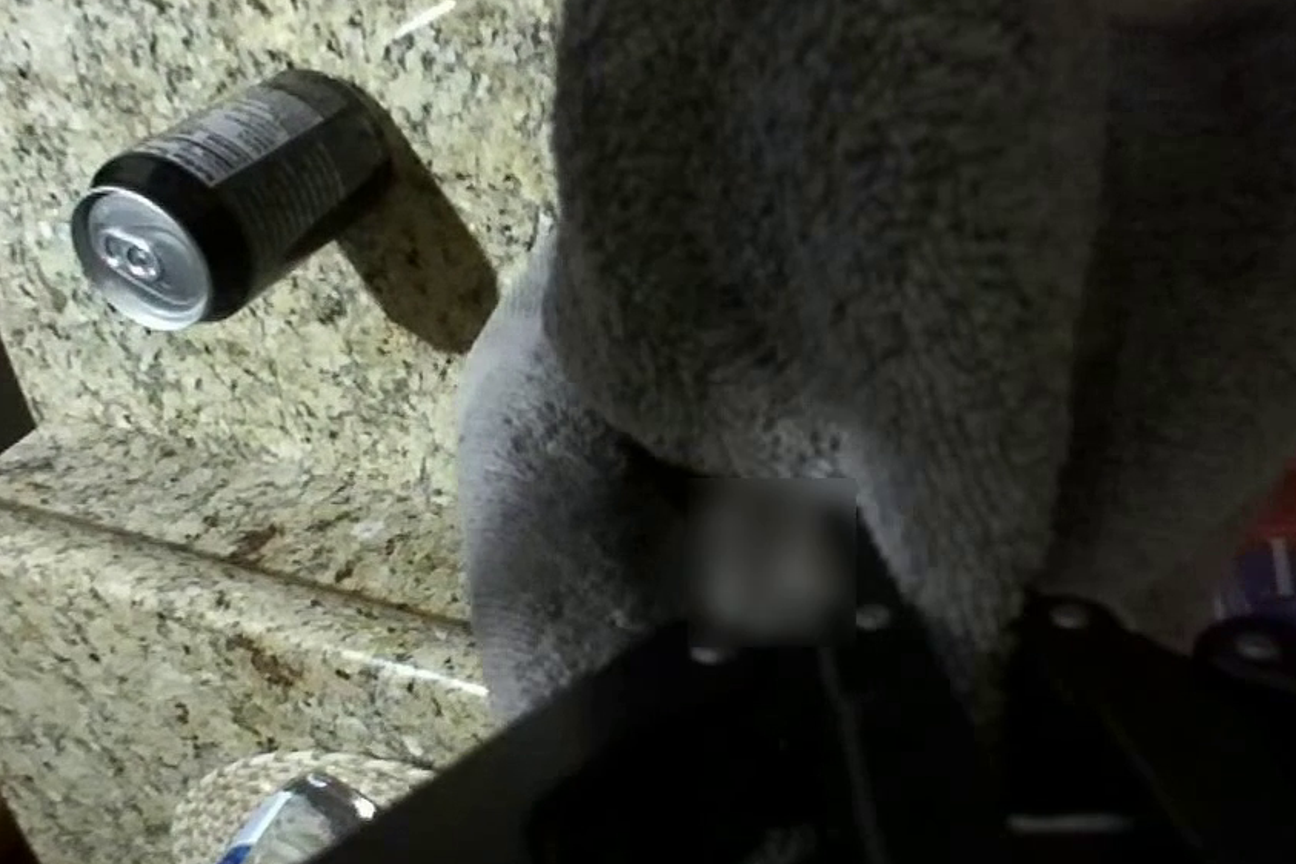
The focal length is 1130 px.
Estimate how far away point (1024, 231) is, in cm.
13.6
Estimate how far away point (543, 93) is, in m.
0.442
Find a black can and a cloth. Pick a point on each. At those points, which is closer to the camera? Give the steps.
Black can: at (235, 192), depth ≈ 39.4 cm
Cloth: at (821, 192), depth ≈ 14.7 cm
Depths: 14.7 < 39.4
Closer to the camera: cloth
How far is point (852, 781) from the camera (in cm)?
9.3
